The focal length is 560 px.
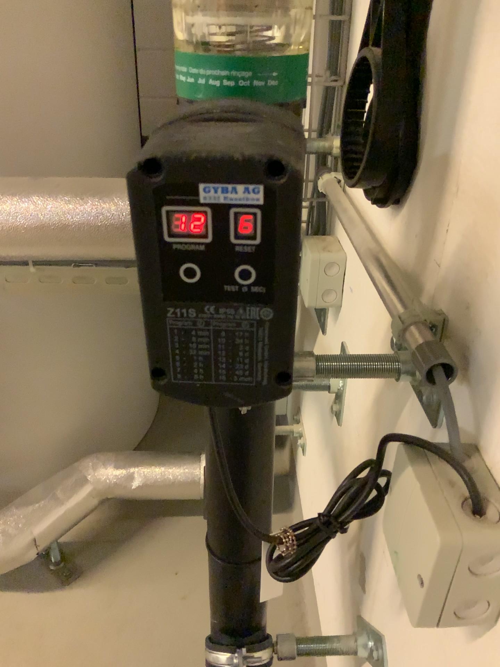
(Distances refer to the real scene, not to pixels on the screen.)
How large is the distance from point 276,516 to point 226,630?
787 millimetres

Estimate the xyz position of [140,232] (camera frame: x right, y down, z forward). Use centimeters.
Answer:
(-7, -6, 35)

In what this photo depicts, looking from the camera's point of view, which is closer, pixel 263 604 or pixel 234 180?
pixel 234 180

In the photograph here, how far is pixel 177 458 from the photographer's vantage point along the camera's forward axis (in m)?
1.19

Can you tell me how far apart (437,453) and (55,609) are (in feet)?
3.34

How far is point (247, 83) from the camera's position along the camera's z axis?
1.06 ft

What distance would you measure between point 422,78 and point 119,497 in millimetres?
1061

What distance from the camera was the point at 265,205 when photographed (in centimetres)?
23

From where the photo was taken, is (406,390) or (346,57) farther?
(346,57)

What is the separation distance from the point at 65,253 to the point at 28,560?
749mm

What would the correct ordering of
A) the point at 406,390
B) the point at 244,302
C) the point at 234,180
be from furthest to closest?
the point at 406,390 → the point at 244,302 → the point at 234,180

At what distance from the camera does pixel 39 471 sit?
4.15ft

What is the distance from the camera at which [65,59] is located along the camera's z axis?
99cm

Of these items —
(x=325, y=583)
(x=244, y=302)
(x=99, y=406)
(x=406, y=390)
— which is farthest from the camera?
(x=99, y=406)

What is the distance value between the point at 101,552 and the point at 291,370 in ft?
3.61

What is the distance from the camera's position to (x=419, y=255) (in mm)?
450

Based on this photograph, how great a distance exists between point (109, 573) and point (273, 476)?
0.48 metres

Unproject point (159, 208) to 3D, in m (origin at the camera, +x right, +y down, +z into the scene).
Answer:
(-0.04, -0.05, 0.24)

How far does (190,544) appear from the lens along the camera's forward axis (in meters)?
1.24

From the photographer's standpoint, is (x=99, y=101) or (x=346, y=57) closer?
(x=346, y=57)

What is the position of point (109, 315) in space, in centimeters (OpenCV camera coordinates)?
(-32, -3, 129)

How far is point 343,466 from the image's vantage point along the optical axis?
786 mm

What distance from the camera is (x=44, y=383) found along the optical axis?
1.19 meters
